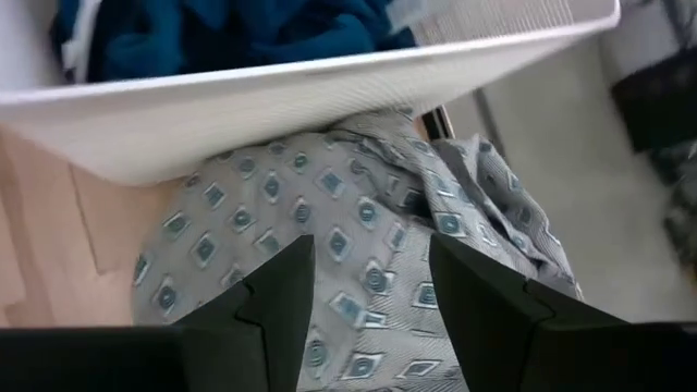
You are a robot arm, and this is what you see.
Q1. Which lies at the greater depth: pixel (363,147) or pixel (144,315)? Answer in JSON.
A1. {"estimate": "pixel (363,147)"}

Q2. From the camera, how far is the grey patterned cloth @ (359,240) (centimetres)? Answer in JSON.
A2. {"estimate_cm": 20.5}

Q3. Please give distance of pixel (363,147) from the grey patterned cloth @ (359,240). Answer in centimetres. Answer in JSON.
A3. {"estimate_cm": 7.1}

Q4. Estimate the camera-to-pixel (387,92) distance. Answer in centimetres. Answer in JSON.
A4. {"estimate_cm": 21.4}

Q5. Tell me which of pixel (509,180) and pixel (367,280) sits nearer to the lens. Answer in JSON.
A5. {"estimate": "pixel (367,280)"}

